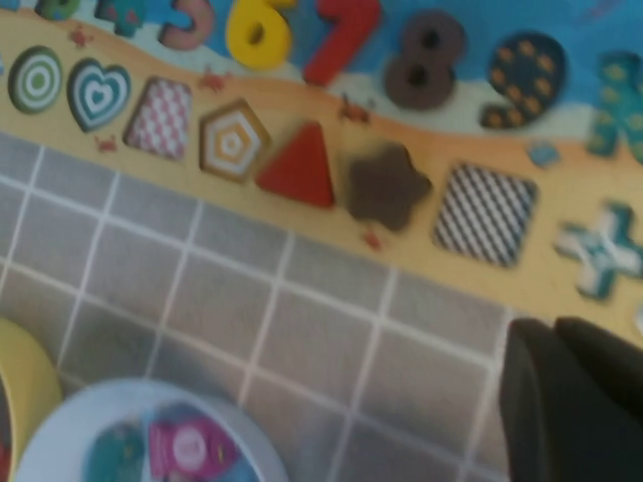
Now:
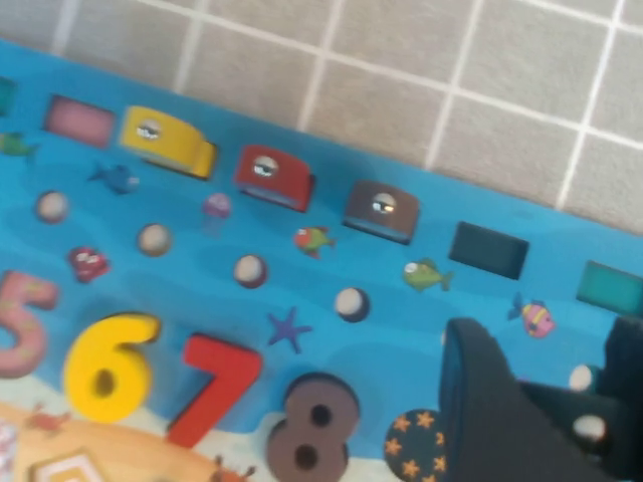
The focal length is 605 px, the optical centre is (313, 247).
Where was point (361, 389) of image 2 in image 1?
[467, 23]
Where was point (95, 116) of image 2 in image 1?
out of view
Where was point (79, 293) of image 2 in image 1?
out of view
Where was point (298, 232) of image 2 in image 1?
out of view
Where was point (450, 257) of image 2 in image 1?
out of view
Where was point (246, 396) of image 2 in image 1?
[368, 41]
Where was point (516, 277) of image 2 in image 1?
out of view
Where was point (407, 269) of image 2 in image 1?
out of view
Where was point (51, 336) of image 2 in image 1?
[217, 13]
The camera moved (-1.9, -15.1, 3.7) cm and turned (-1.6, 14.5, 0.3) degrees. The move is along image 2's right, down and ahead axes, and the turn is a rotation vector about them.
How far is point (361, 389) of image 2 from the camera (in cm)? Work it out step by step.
Same point in image 1: (467, 23)
Lens distortion: small
Without the rotation = (467, 23) rotated by (1.6, -14.5, -0.3) degrees = (310, 10)
Parallax in y = 10 − 389 = -379 px
Pixels from centre = 10 − 247 = -237 px
Depth = (focal length × move down − pixels from centre × move ahead) ÷ parallax = (605 × (-15.1) − (-237) × 3.7) ÷ (-379) = (-9135.5 − (-876.9)) ÷ (-379) = -8258.6 ÷ (-379) = 21.8 cm
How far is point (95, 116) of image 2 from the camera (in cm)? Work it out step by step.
Same point in image 1: out of view, so can't triangulate
Depth by eye ≈ 21.9 cm
